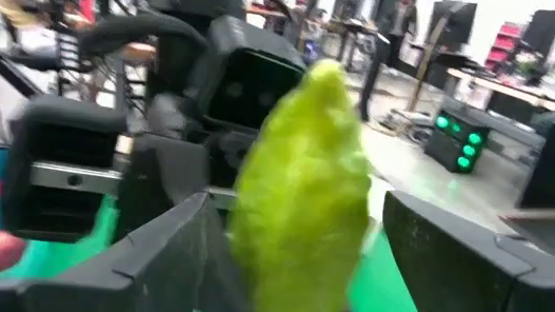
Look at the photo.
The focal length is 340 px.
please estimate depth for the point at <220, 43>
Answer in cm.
approx. 16.8 cm
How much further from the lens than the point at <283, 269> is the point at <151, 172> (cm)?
approx. 3.2 cm
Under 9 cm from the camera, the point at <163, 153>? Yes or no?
no
